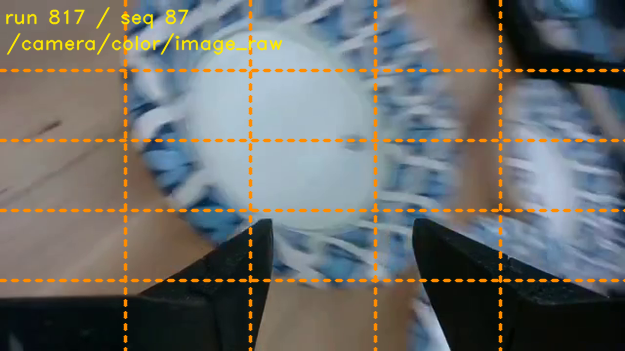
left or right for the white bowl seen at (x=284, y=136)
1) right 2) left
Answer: 2
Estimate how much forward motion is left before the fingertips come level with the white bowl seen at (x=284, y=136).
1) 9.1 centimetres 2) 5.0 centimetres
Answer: 1
